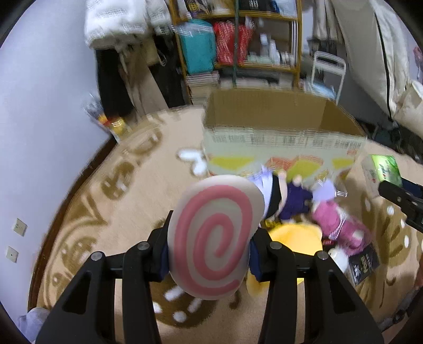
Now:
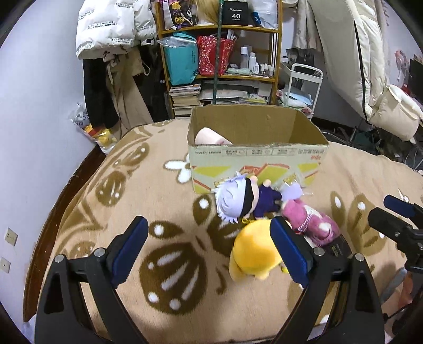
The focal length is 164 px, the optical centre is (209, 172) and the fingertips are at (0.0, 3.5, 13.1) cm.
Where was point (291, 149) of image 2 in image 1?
[327, 140]
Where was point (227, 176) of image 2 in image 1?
[250, 170]
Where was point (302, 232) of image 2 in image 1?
[333, 240]
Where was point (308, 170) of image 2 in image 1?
[343, 166]
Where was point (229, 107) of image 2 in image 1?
[251, 91]
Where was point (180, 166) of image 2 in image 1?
[195, 155]
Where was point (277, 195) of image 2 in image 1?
[308, 195]
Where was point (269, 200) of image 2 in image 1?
[298, 201]
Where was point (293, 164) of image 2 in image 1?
[327, 159]
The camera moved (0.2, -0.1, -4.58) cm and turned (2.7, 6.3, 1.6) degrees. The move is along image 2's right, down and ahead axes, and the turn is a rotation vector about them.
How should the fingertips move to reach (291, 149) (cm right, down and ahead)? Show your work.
In image 1: (327, 140)
Lens distortion: too large to triangulate
Depth by eye ≈ 22.3 cm
Right of the camera ≈ 12.4 cm
Down from the camera ≈ -3.5 cm
From the fingertips = (right, down, depth) − fingertips = (12.4, -3.5, 22.3) − (0.0, 3.5, 13.1) = (12.4, -7.0, 9.2) cm
Would closing now pinch that exact spot? no
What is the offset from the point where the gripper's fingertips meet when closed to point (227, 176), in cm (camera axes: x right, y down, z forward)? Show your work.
In image 1: (250, 170)
Lens distortion: small
Corrected for the turn = (250, 170) rotated by (-2.7, -6.3, -1.6) degrees = (231, 177)
Shift in x = 231 − 227 = 4 px, too small to triangulate
Depth by eye ≈ 26.2 cm
Right of the camera = (x − centre x) × depth ÷ focal length = (227 − 209) × 26.2 ÷ 164 = 2.9 cm
Down from the camera = (y − centre y) × depth ÷ focal length = (176 − 172) × 26.2 ÷ 164 = 0.6 cm
From the fingertips = (right, down, depth) − fingertips = (2.9, 0.6, 26.2) − (0.0, 3.5, 13.1) = (2.9, -2.9, 13.1) cm
Would closing now pinch that exact spot? no
